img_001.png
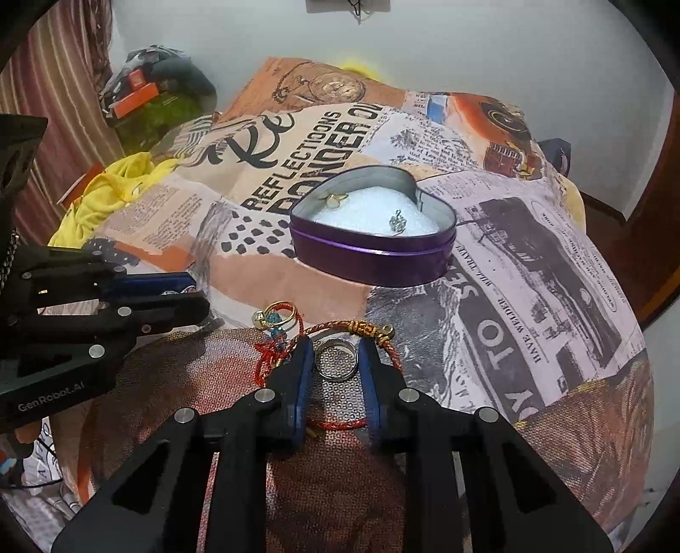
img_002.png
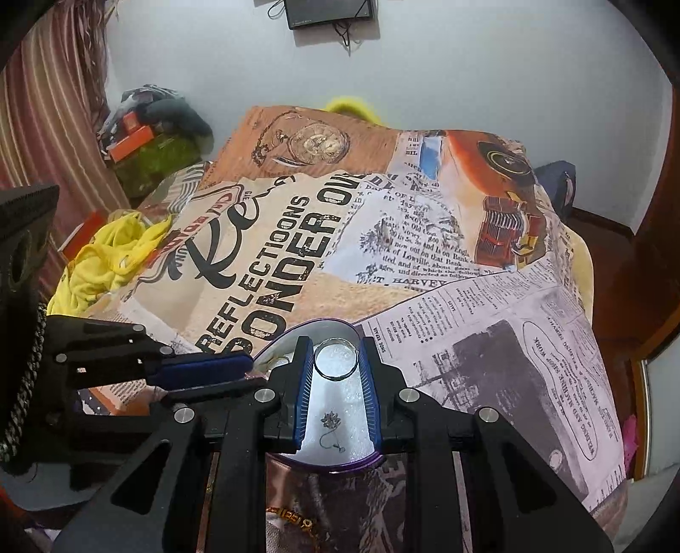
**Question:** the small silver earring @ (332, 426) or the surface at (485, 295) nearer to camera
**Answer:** the small silver earring @ (332, 426)

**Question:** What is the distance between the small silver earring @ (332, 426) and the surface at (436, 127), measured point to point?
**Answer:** 137.1 cm

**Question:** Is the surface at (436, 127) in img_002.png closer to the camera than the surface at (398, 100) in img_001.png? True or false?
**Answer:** false

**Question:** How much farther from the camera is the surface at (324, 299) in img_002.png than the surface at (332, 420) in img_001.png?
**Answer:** 11.7 cm

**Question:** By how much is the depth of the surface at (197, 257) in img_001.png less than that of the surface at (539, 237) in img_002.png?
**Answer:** 10.4 cm

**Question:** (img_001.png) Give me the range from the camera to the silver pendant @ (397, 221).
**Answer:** 15.9 cm

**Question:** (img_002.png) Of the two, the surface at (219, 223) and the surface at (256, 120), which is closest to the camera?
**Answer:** the surface at (219, 223)

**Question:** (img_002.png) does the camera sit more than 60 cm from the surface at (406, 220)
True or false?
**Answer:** false

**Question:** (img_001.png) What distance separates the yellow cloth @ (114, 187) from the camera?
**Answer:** 42.2 cm

